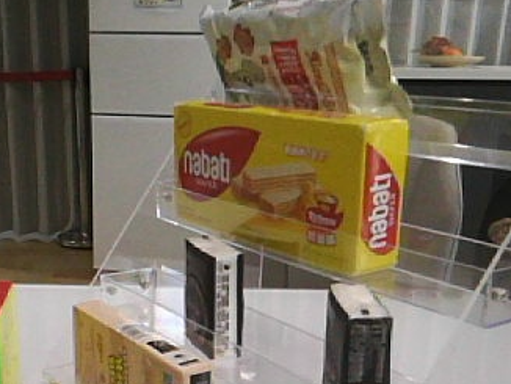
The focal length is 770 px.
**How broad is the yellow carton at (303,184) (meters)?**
0.094 meters

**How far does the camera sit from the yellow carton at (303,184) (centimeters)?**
49.0 centimeters

